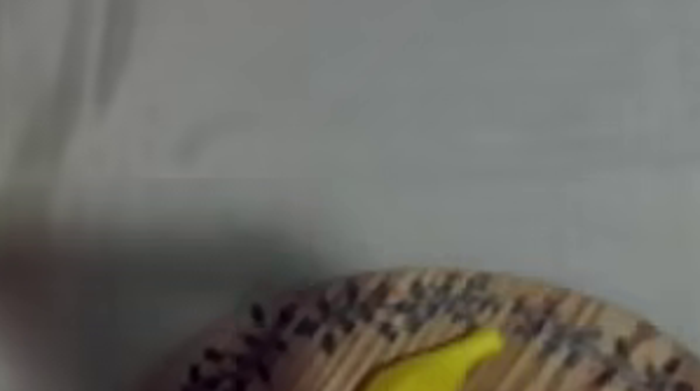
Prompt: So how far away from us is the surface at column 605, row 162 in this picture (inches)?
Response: 16 inches

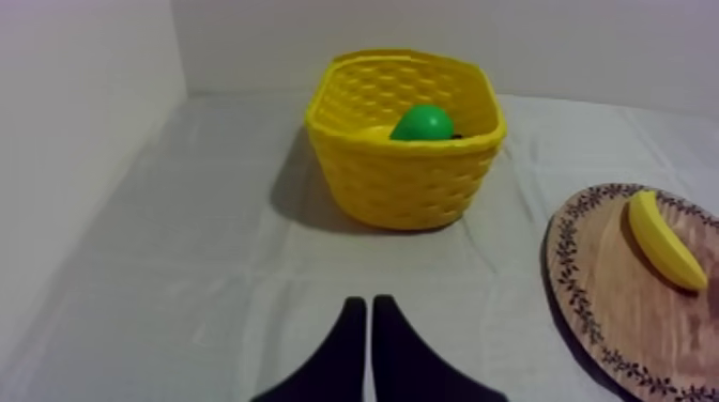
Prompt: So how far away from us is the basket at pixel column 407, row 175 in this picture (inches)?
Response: 14 inches

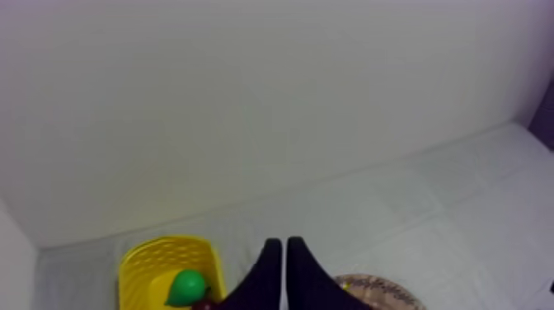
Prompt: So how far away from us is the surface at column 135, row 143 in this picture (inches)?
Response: 23 inches

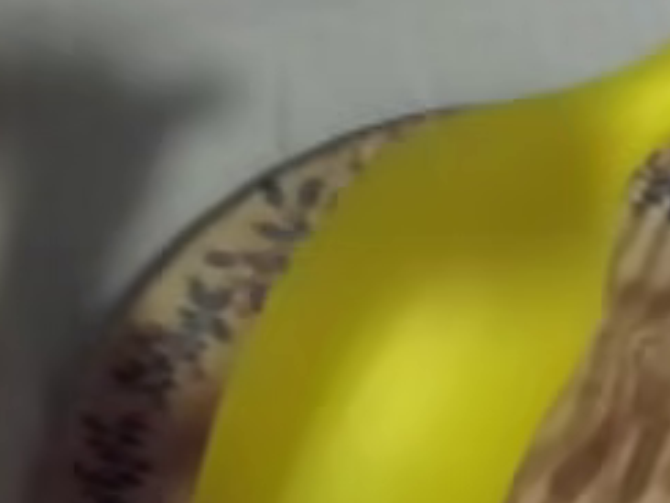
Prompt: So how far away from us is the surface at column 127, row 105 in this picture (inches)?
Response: 13 inches

